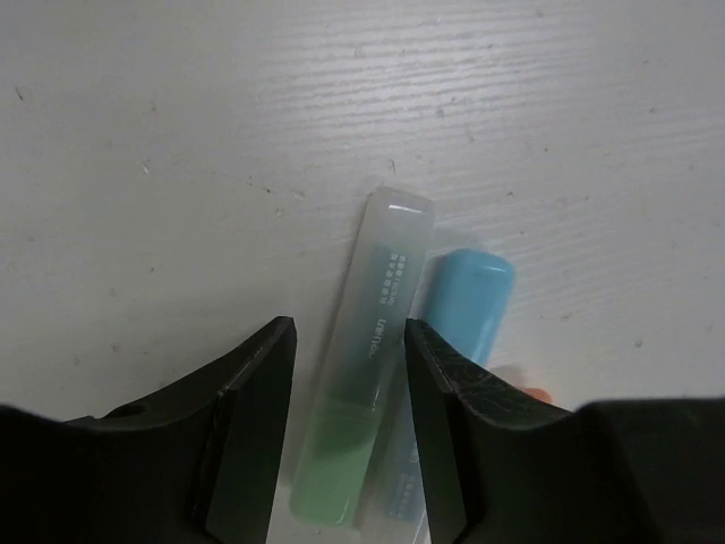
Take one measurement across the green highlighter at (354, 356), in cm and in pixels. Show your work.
Real span ~ 2.5 cm
Edge pixels: (327, 349), (394, 367)
Span in pixels = sqrt((394 - 327)**2 + (367 - 349)**2) = 69 px
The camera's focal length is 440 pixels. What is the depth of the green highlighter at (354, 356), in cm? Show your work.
Depth = focal length * real span / span in pixels = 440 * 2.5 / 69 = 15.9 cm
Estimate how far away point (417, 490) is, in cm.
16.7
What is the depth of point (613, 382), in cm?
17.9
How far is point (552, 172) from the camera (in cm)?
16.3
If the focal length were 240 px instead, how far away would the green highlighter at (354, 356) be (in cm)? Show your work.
Depth = focal length * real span / span in pixels = 240 * 2.5 / 69 = 8.7 cm
